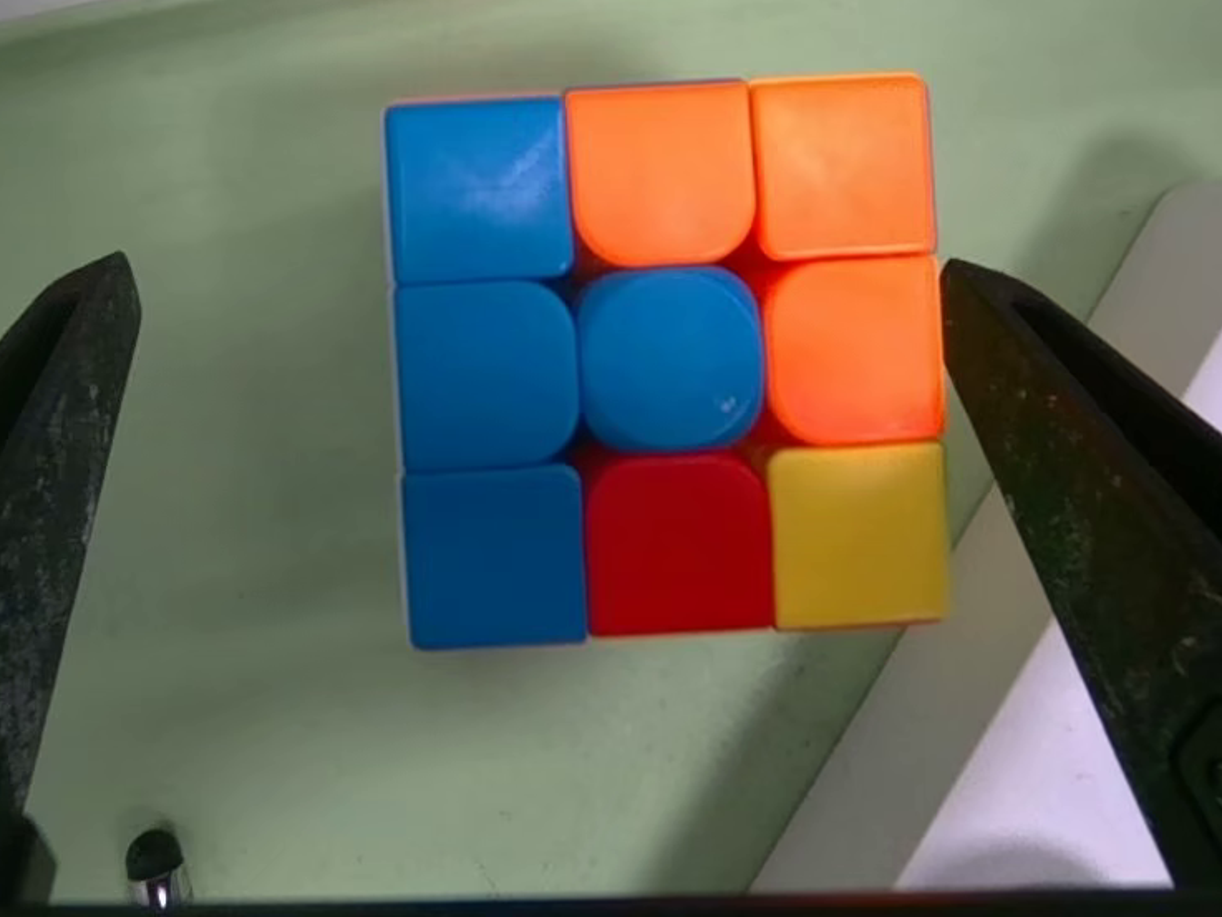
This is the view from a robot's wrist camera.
The multicoloured puzzle cube — depth?
approximately 10.8 centimetres
Could you tell me the width of the multicoloured puzzle cube?
approximately 5.5 centimetres
